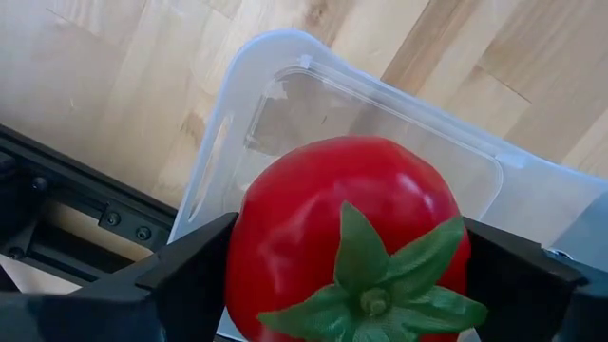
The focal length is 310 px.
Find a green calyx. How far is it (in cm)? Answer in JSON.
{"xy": [383, 303], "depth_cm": 6.5}
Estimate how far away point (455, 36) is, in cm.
18.5
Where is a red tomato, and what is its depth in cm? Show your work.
Pixel: (359, 170)
Endpoints: (226, 296), (411, 153)
Apparent size = sqrt((411 - 226)^2 + (296 - 153)^2) = 234 px
True size: about 6.3 cm
Distance from the camera = focal length * true size / apparent size = 310 * 6.3 / 234 = 8.3 cm
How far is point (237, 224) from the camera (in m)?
0.087
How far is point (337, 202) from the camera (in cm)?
7.3
